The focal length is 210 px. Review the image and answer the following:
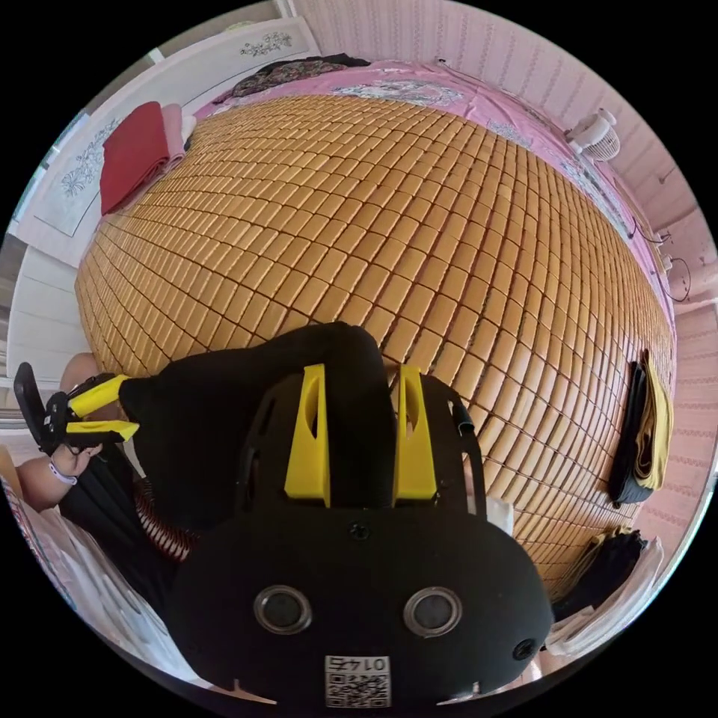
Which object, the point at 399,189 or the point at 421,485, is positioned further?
the point at 399,189

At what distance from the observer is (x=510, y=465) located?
0.158 metres

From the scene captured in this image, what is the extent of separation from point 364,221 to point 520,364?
0.207 m

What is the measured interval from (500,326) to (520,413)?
0.272 ft

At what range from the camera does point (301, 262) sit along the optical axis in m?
0.182

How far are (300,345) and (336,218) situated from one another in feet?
0.461

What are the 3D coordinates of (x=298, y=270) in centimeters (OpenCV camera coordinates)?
(-5.9, -9.1, 18.2)

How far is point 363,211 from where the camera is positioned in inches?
7.30

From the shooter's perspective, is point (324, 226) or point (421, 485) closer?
point (421, 485)

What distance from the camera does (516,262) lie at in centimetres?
17.3

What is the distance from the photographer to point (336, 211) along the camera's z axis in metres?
0.188

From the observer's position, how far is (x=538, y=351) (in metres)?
0.164

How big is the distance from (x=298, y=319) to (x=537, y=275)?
0.843 feet

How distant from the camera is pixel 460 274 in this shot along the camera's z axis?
0.174m

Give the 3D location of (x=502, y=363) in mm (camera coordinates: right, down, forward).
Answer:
(126, -3, 164)

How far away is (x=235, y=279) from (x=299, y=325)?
0.094 metres

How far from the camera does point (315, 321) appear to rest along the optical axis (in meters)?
0.176

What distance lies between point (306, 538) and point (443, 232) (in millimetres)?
245

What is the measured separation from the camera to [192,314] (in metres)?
0.183

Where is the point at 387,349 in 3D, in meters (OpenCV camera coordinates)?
(0.022, -0.014, 0.171)

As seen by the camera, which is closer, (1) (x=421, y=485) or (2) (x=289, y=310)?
(1) (x=421, y=485)
